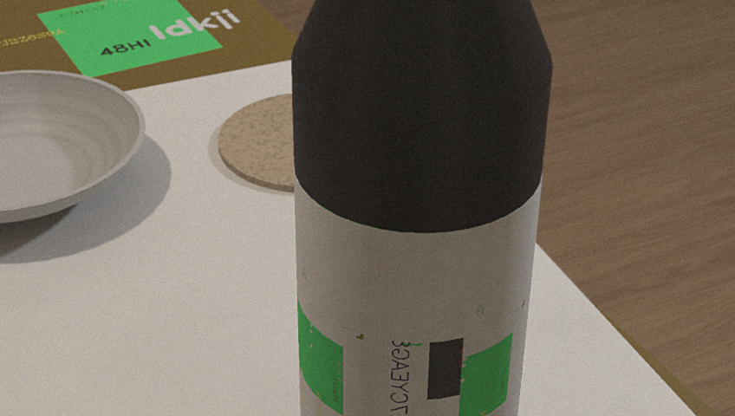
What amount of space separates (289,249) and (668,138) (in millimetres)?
1527

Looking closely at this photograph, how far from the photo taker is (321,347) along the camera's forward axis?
1.317 feet

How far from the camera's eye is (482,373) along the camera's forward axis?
397mm

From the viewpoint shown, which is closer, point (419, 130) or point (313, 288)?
point (419, 130)

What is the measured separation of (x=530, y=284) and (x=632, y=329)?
4.181 feet

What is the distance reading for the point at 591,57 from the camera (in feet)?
7.444

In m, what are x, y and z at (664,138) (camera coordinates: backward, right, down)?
(-2.039, 0.475, -0.112)

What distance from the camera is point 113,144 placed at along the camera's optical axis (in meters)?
0.664

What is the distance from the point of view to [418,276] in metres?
0.368

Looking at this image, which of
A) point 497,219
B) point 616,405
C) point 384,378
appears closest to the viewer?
point 497,219

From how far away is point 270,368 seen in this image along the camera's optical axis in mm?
537

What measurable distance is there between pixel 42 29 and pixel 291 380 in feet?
1.223

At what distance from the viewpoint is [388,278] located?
37.0 centimetres

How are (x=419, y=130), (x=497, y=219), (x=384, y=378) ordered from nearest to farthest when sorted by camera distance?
(x=419, y=130) → (x=497, y=219) → (x=384, y=378)

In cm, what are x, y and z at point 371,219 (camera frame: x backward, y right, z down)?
(-36.1, 0.1, 0.3)

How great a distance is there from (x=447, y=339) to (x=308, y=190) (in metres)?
0.061

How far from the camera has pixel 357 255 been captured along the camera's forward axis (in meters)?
0.369

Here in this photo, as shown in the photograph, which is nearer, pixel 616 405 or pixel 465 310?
pixel 465 310

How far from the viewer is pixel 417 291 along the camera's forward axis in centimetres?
37.1

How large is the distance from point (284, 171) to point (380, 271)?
0.296 metres

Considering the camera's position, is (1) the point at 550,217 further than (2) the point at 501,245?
Yes

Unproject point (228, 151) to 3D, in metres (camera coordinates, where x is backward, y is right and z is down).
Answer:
(-0.675, -0.074, -0.030)

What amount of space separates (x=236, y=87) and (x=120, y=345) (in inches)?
9.18
